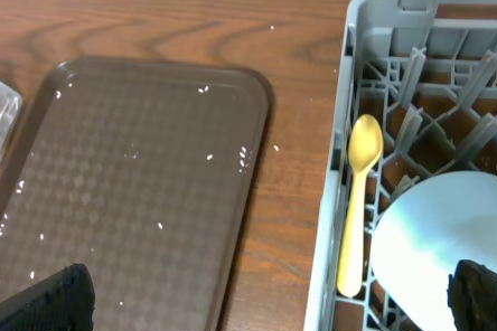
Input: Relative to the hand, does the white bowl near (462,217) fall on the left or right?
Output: Right.
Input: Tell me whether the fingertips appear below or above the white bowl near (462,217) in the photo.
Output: Below.
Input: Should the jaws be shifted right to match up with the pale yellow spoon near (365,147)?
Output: Yes.
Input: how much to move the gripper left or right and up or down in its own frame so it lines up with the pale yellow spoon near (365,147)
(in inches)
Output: Right: 3.5 inches, down: 2.0 inches.
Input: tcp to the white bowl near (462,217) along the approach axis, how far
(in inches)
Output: 4.4 inches.
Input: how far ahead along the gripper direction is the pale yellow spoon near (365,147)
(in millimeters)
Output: 228 millimeters.
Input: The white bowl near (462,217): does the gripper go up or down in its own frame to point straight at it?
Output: Down.
